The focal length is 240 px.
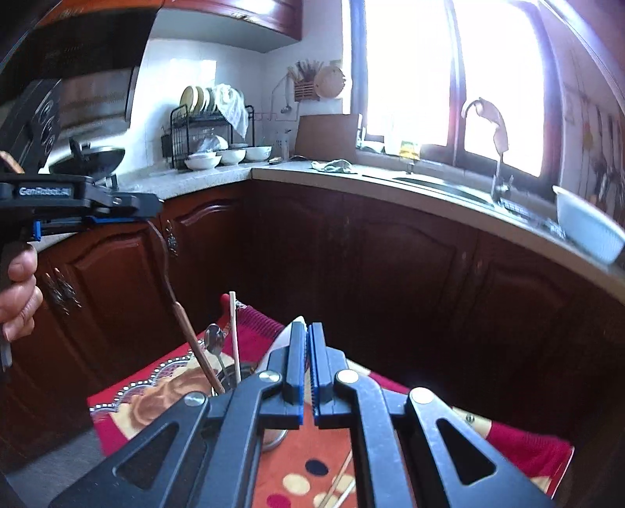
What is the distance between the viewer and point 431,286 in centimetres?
60.3

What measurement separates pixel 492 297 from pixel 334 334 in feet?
1.99

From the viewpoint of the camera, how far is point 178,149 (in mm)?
1021

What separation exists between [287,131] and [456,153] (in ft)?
2.95

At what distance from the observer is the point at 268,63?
3.890 feet

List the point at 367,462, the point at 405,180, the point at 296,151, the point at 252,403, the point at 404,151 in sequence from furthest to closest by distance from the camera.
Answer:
the point at 296,151, the point at 404,151, the point at 405,180, the point at 252,403, the point at 367,462

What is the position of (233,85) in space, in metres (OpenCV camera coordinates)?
(-0.429, -1.148, 1.146)

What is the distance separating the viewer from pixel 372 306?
76.1cm

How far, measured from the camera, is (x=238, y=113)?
1.03m

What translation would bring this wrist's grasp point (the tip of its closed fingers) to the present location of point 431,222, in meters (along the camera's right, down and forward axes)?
(0.333, -0.151, 0.411)

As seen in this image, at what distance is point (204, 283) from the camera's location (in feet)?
2.92

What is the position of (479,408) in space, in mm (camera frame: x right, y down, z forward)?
(642, 508, 570)

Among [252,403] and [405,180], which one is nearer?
[252,403]

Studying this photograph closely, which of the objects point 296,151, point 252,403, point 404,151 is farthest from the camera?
point 296,151

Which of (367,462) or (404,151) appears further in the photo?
(404,151)

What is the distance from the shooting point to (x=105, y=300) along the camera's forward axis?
56.8 cm

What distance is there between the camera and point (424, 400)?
6.2cm

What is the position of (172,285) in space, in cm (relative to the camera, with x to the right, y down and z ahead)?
(-46.6, 6.3, 77.3)

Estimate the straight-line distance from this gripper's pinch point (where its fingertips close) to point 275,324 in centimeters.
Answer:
35.2

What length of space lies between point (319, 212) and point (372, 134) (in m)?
0.72

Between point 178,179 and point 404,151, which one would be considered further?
point 404,151

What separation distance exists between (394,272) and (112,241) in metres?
0.85

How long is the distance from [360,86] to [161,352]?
1.64m

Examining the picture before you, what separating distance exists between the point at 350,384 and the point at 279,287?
3.165ft

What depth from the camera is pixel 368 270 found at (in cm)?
72.2

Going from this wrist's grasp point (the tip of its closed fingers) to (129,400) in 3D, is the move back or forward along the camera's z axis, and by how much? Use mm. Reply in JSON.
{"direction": "forward", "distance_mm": 192}

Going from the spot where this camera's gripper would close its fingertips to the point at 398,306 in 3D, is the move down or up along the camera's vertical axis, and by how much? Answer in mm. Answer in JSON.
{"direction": "down", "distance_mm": 87}
